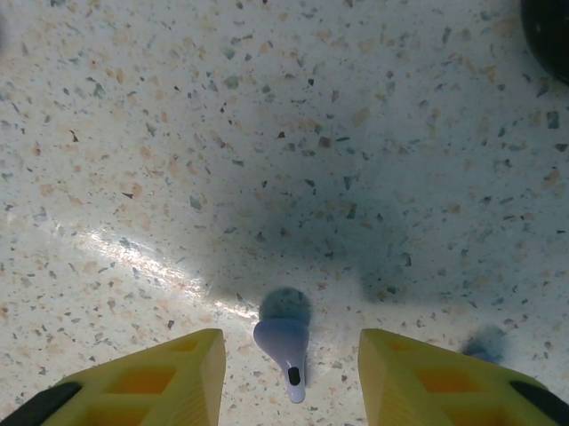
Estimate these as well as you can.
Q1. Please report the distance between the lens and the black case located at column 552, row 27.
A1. about 7.2 cm

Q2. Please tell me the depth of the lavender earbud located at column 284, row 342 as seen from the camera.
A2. about 9.9 cm

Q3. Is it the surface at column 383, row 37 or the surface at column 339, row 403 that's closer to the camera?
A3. the surface at column 383, row 37

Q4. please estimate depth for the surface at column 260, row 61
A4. about 8.9 cm

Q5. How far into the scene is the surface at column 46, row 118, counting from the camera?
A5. about 9.7 cm

